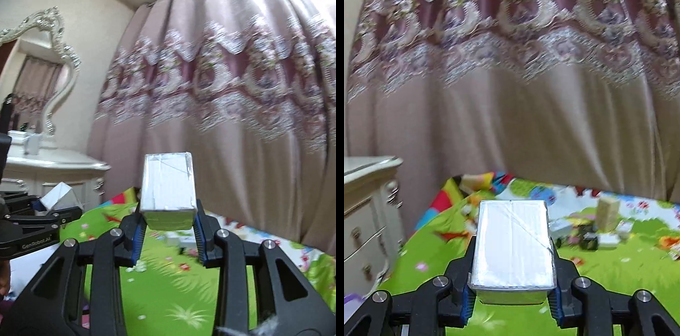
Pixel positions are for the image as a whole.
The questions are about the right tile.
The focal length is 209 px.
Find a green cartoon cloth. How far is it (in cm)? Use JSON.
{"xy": [631, 278], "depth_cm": 36.0}
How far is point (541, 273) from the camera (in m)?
0.08
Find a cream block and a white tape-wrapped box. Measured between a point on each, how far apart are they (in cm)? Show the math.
Cream block: pixel (608, 215), depth ≈ 54.8 cm
White tape-wrapped box: pixel (513, 230), depth ≈ 9.4 cm
Gap across the image ≈ 28.8 cm
Depth gap = 54.8 - 9.4 = 45.4 cm
Distance = sqrt(gap across the image^2 + depth gap^2) = sqrt(28.8^2 + 45.4^2) = 53.8 cm
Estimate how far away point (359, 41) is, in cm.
58.5
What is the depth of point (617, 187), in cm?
71.4
